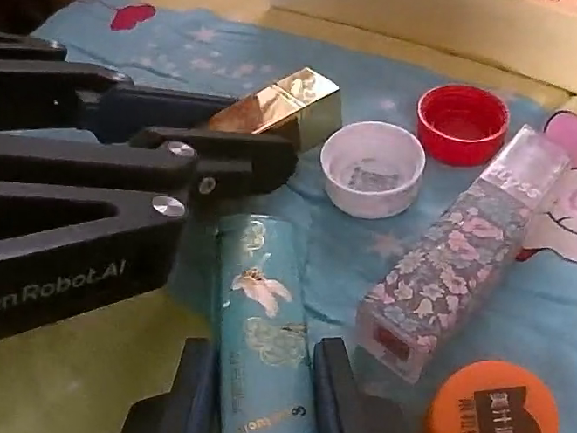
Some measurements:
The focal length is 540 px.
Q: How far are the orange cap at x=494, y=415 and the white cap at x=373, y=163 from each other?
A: 8.2cm
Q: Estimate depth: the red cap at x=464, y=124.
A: 16.8cm
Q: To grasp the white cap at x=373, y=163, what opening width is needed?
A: 2.9cm
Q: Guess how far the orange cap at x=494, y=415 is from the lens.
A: 9.9cm
